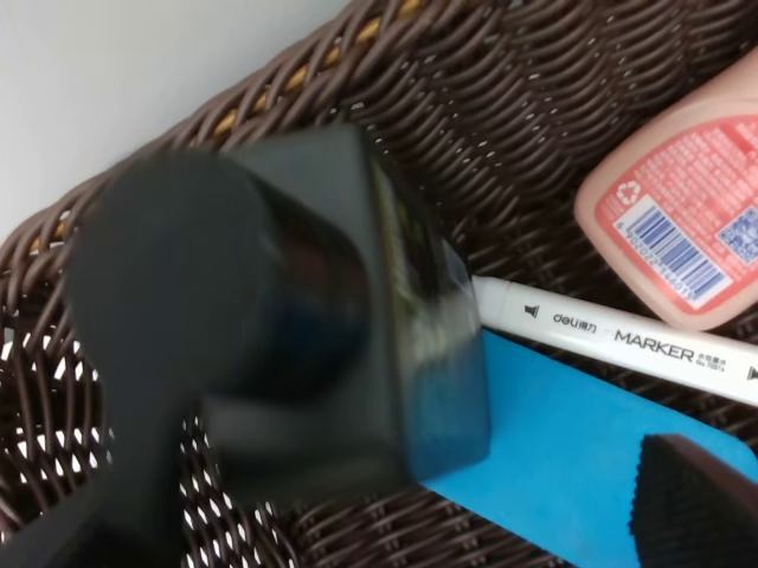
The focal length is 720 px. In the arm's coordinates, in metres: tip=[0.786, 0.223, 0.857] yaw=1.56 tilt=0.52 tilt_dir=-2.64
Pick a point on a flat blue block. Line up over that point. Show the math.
Flat blue block: pixel (569, 454)
Spot straight below the gripper: (405, 464)
Gap right in the image ~ 0.025 m
Gap up in the image ~ -0.015 m
Image right, in the arm's axes = (cos(yaw), sin(yaw)) = (cos(1.56), sin(1.56)) = (0.011, 1.000)
Image up, in the arm's axes = (-sin(yaw), cos(yaw)) = (-1.000, 0.011)
Move = gap right * image right + gap up * image up = 0.025 * (0.011, 1.000) + (-0.015) * (-1.000, 0.011) = (0.015, 0.025) m
New position = tip + move = (0.786, 0.223) + (0.015, 0.025) = (0.801, 0.248) m
Length of the move = sqrt(0.015**2 + 0.025**2) = 0.029 m
Lined up already (within 0.02 m)? 0.029 >= 0.02, so no
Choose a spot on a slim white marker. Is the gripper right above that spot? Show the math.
Slim white marker: pixel (616, 341)
Spot straight below the gripper: (405, 464)
Gap right in the image ~ 0.039 m
Gap up in the image ~ 0.017 m
Image right, in the arm's axes = (cos(yaw), sin(yaw)) = (cos(1.56), sin(1.56)) = (0.011, 1.000)
Image up, in the arm's axes = (-sin(yaw), cos(yaw)) = (-1.000, 0.011)
Move = gap right * image right + gap up * image up = 0.039 * (0.011, 1.000) + 0.017 * (-1.000, 0.011) = (-0.017, 0.039) m
New position = tip + move = (0.786, 0.223) + (-0.017, 0.039) = (0.769, 0.262) m
Length of the move = sqrt((-0.017)**2 + 0.039**2) = 0.043 m
Lined up (within 0.02 m)? 0.043 >= 0.02, so no
